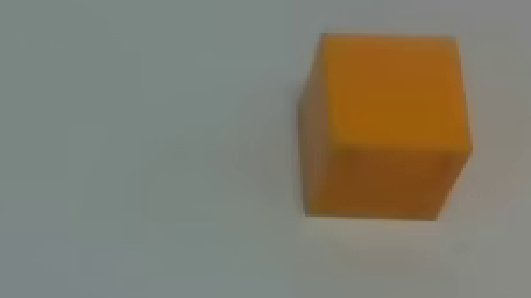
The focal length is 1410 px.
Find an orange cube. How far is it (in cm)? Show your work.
Location: (385, 129)
Endpoints: (384, 36), (384, 217)
Size in pixels = 217 - 36 = 181 px
True size: about 5.0 cm
Depth = focal length * true size / size in pixels = 1410 * 5.0 / 181 = 39.0 cm
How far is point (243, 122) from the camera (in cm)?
41.4
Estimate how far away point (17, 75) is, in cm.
42.1
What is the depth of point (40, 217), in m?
0.39
